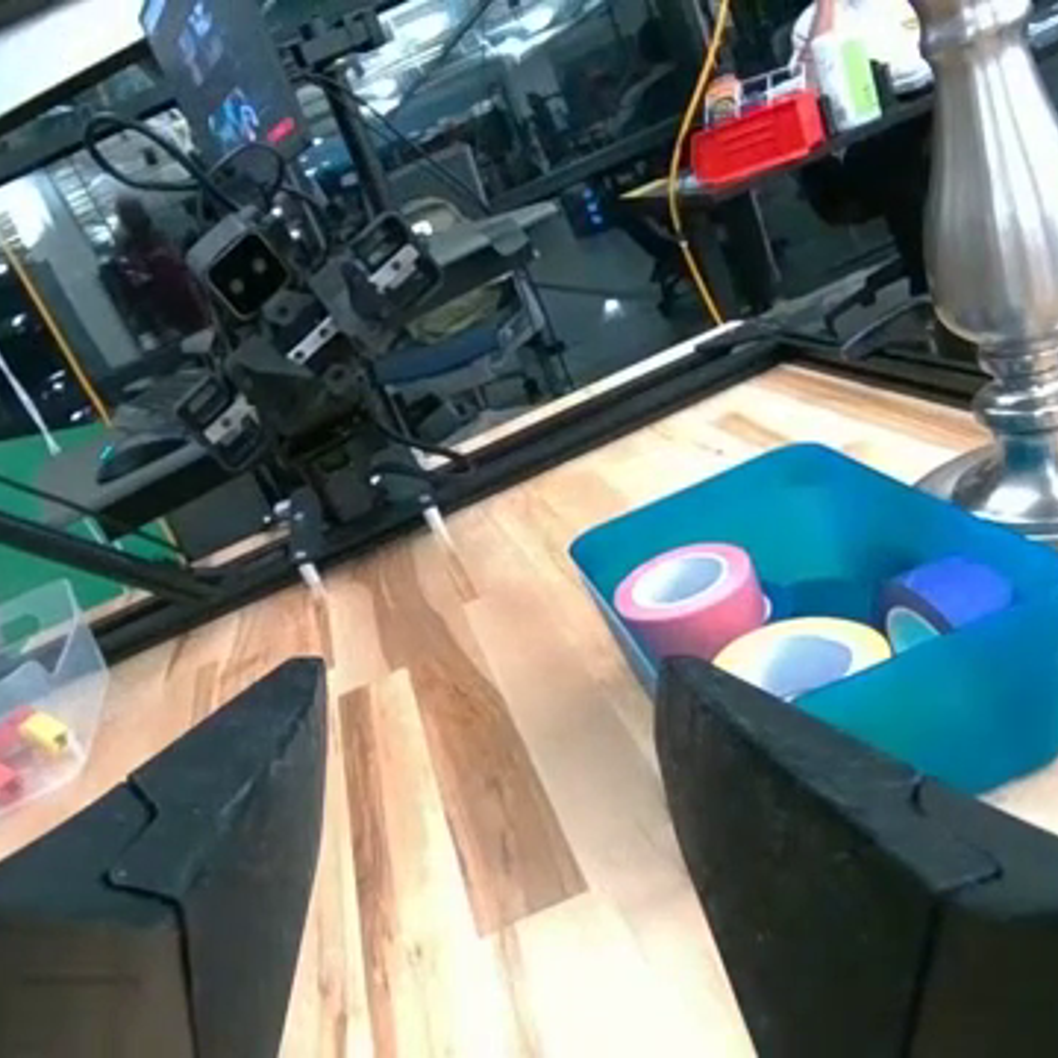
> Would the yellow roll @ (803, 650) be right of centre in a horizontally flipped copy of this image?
No
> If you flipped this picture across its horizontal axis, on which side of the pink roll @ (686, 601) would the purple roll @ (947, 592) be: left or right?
Right
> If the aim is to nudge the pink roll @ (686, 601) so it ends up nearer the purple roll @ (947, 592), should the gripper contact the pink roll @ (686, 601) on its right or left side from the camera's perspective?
Left
